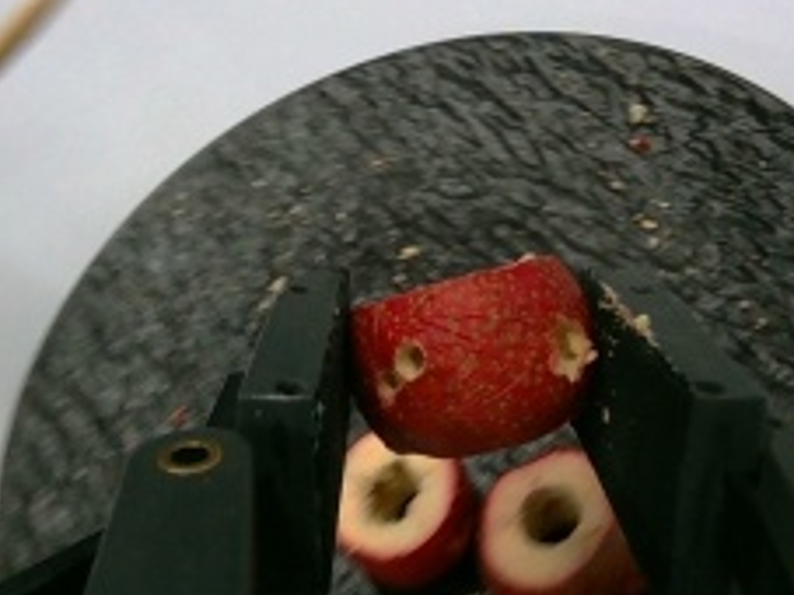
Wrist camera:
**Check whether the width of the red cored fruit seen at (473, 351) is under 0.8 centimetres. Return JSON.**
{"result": false}

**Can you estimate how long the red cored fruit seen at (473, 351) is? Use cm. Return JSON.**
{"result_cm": 2.9}

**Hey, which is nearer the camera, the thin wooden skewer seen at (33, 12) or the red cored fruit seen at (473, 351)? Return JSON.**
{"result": "red cored fruit"}

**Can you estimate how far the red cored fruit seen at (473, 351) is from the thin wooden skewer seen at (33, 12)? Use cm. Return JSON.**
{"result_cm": 42.5}

